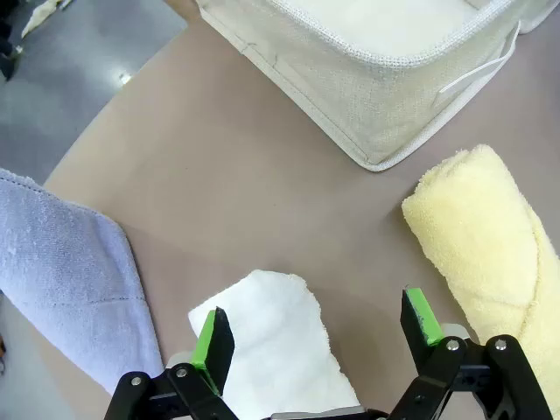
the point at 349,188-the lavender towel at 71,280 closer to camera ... the lavender towel at 71,280
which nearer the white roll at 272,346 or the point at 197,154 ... the white roll at 272,346
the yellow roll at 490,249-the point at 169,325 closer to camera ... the yellow roll at 490,249
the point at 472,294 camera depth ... 6.3 inches
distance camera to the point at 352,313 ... 9.2 inches
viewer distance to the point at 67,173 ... 12.9 inches
